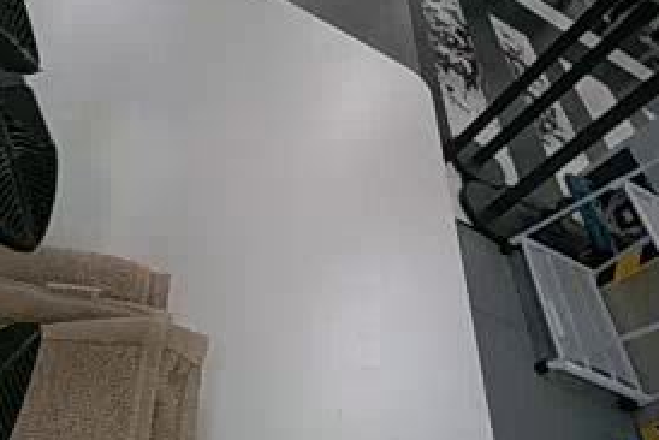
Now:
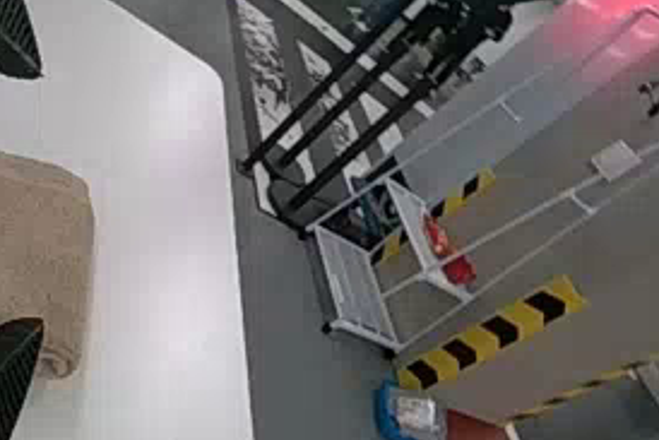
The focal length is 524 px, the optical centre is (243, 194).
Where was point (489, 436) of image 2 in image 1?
out of view
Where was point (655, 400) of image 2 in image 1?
out of view
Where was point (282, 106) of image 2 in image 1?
[473, 93]
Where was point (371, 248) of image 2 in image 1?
[597, 266]
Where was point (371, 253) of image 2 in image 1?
[597, 272]
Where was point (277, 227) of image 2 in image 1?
[473, 237]
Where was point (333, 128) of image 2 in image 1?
[536, 114]
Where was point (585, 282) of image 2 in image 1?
out of view
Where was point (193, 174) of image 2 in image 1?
[407, 244]
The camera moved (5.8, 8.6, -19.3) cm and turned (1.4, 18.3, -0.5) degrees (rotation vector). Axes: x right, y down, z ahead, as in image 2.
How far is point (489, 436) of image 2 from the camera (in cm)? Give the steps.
Match in image 1: out of view, so can't triangulate
Estimated depth ≈ 247.9 cm
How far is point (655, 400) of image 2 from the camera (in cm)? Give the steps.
Match in image 1: out of view, so can't triangulate
Estimated depth ≈ 499.8 cm
